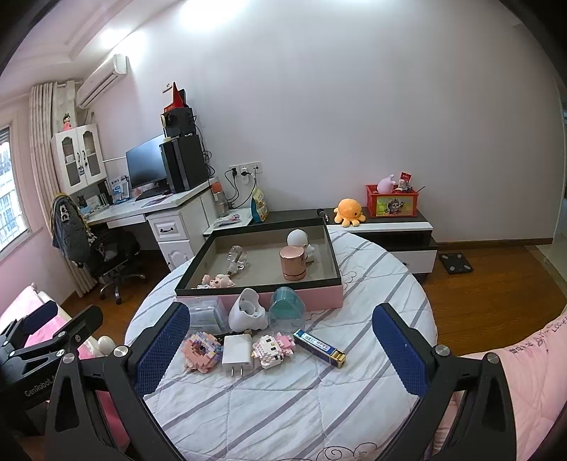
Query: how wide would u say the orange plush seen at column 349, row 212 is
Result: 17.0 cm
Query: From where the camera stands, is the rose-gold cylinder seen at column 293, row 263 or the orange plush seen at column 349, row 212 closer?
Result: the rose-gold cylinder
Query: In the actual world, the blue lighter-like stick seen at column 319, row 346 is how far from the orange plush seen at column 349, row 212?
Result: 108.6 cm
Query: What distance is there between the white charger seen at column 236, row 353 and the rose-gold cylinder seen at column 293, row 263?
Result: 18.8 cm
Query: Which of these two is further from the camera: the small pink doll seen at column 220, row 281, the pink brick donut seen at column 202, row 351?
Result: the small pink doll
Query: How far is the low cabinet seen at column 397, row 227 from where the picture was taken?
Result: 113.8 cm
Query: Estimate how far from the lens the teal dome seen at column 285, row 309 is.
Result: 29.1 cm
